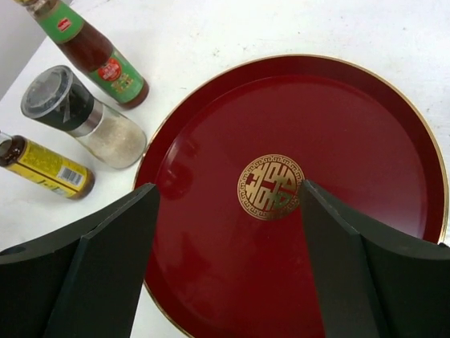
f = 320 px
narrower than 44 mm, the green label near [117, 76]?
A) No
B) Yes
A
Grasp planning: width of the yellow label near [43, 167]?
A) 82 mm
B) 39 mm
B
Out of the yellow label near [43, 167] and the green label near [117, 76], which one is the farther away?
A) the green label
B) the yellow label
A
